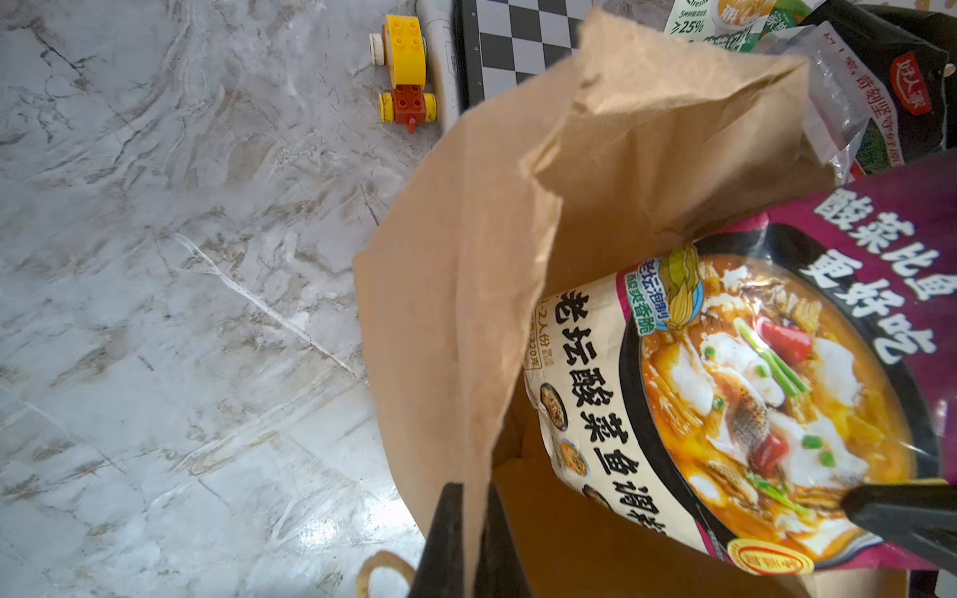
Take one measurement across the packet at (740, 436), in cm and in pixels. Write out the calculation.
True size ≈ 12.5 cm
Endpoints: (740, 223), (740, 567)
Apparent size = 567 − 223 = 344 px
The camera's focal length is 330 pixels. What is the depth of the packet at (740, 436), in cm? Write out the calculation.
Depth = focal length × true size / apparent size = 330 × 12.5 / 344 = 12.0 cm
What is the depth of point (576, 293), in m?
0.17
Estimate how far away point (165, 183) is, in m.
0.32
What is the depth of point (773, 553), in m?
0.12
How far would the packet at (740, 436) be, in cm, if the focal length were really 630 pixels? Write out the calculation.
Depth = focal length × true size / apparent size = 630 × 12.5 / 344 = 22.9 cm
